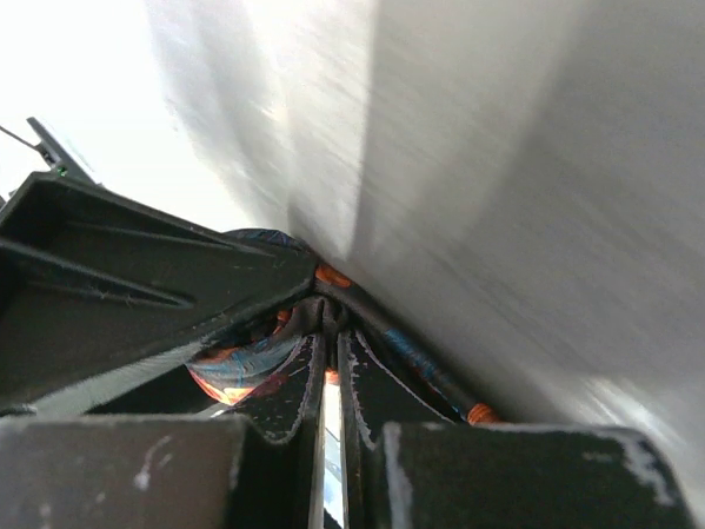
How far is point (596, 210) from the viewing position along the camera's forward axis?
0.062 metres

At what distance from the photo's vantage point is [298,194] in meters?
0.126

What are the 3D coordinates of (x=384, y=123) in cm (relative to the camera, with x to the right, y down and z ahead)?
(0.6, -2.5, 8.2)

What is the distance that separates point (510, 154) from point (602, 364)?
0.041m

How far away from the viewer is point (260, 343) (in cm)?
13.3

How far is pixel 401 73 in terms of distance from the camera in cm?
7.2

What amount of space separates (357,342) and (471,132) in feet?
0.217

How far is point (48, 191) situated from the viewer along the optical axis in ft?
0.416

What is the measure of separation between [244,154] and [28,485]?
116mm

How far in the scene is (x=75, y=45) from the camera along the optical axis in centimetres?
19.7

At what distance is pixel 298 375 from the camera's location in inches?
3.78

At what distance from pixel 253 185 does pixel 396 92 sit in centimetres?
8.0

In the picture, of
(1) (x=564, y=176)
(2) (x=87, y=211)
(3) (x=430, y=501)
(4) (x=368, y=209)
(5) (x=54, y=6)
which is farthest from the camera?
(5) (x=54, y=6)

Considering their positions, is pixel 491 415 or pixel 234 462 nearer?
pixel 234 462

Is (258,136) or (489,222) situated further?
(258,136)

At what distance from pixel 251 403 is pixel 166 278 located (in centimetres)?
6.1

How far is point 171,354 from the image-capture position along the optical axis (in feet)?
0.394

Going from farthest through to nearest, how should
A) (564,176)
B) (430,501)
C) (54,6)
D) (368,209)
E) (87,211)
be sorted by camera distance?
(54,6)
(87,211)
(368,209)
(564,176)
(430,501)

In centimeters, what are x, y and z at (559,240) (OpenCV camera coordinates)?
(3.1, -0.4, 6.9)

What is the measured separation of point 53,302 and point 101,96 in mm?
141

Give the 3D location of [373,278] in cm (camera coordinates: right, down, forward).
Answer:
(0.6, 0.4, 12.4)

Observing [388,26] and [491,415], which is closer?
[388,26]

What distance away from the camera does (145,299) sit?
12.3cm
